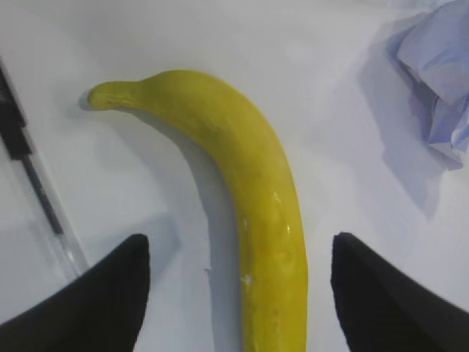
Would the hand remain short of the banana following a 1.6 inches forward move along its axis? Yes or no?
Yes
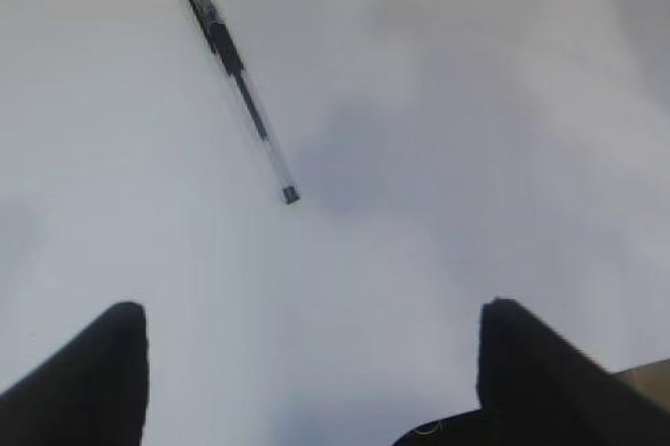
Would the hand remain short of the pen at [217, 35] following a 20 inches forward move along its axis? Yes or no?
No
